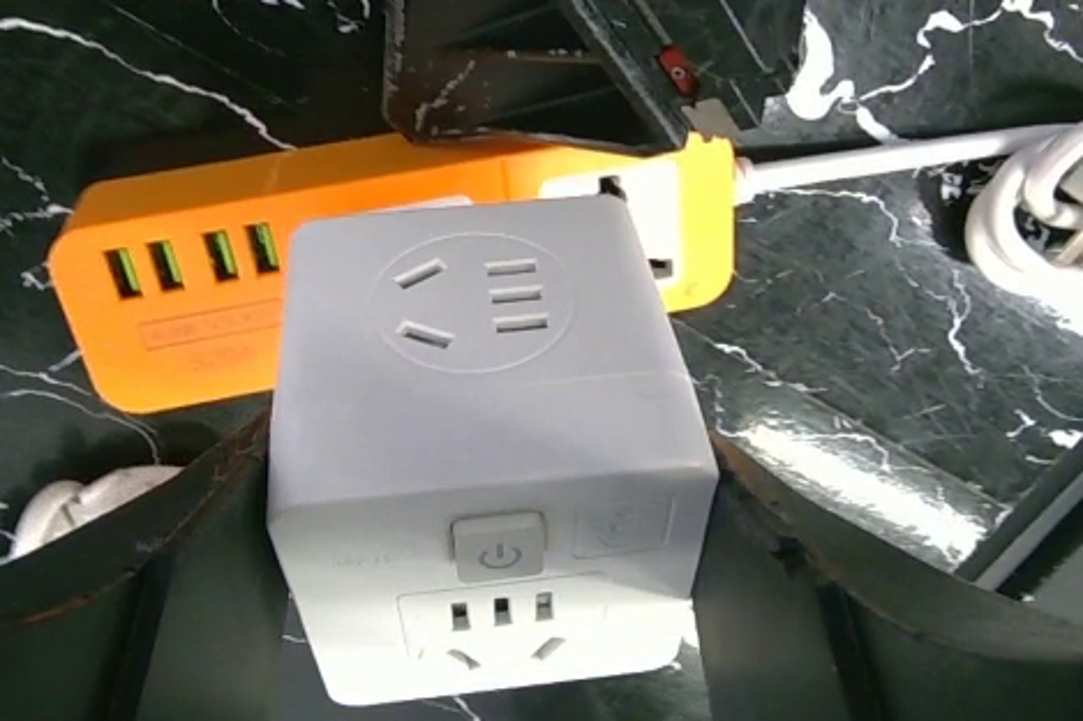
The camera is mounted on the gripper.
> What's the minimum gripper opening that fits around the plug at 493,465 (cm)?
5.6 cm
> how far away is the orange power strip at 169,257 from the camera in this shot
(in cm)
20.1 cm
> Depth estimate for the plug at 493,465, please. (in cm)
11.4 cm
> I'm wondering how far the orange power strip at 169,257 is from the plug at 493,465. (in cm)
11.9 cm
